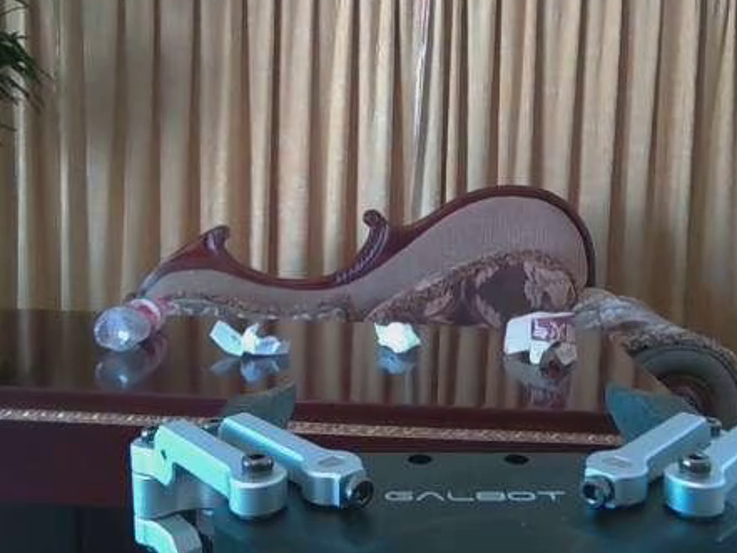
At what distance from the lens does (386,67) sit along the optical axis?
110.72 inches

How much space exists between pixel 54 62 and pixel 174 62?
529 millimetres

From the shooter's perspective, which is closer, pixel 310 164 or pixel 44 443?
pixel 44 443

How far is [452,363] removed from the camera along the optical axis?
0.955 m

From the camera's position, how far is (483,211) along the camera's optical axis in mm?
2342

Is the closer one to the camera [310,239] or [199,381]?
[199,381]

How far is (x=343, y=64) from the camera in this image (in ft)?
9.326

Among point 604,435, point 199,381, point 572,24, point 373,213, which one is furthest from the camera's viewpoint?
point 572,24

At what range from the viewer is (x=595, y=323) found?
159.0 cm

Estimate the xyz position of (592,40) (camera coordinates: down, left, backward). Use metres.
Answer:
(-1.051, -0.997, -2.791)

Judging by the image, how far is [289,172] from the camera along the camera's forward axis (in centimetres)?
292.5

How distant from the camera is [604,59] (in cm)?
278.3

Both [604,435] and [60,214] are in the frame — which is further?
[60,214]

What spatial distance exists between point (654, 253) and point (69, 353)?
2583mm

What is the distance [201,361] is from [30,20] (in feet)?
8.675

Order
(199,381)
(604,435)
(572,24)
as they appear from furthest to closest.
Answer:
1. (572,24)
2. (199,381)
3. (604,435)

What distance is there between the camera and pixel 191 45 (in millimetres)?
2905

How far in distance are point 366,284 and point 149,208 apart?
1.226 metres

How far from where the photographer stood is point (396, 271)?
2370mm

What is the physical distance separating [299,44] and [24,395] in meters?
2.327

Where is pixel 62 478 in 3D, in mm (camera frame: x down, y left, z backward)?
(249, 376, -848)

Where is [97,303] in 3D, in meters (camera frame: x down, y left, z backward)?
(0.118, 1.218, -3.064)

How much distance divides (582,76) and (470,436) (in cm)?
246.7
